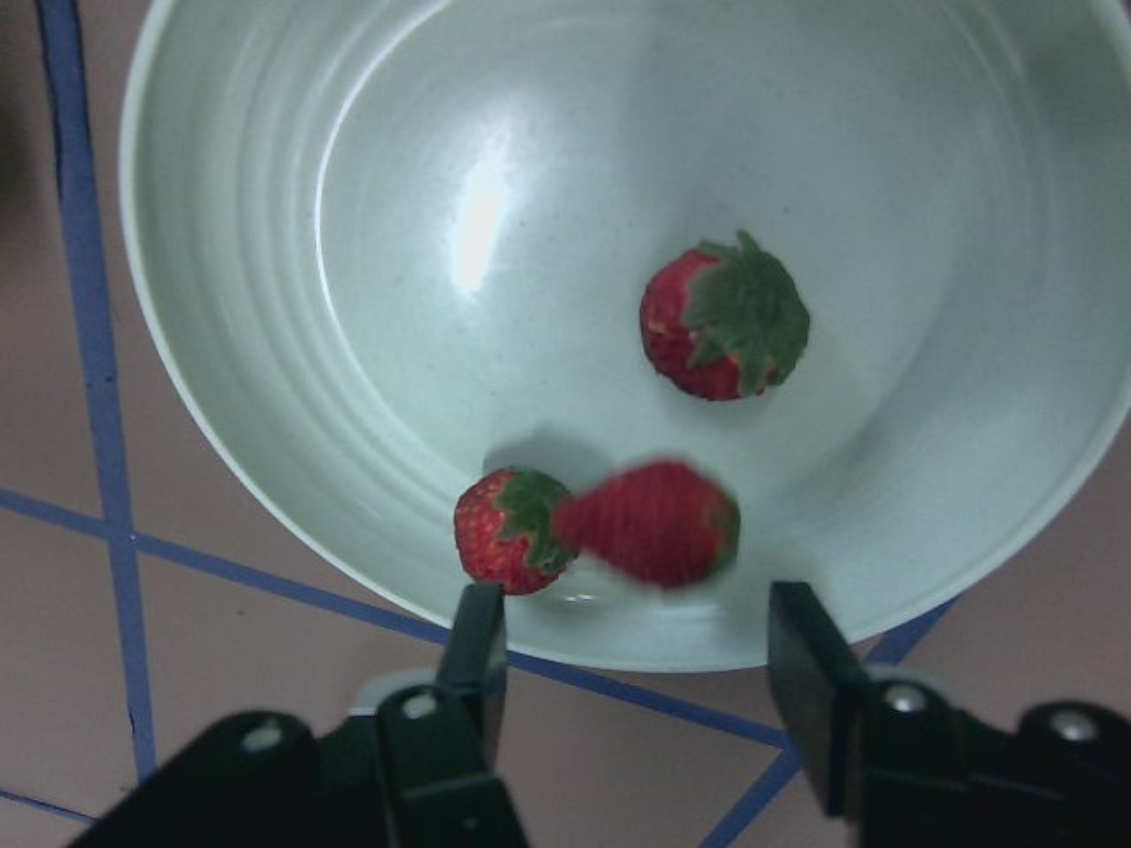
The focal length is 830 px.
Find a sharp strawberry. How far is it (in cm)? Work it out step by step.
Position in the image: (509, 527)
Edge pixels: (503, 468), (524, 594)
Span in the image = √((524 - 503)² + (594 - 468)²) = 128 px
Physical span ≈ 3.1 cm
Depth = focal length · physical span / span in the image = 830 · 3.1 / 128 = 20.1 cm
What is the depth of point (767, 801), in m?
0.30
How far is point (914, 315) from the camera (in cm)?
16.7
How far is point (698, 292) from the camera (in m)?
0.16
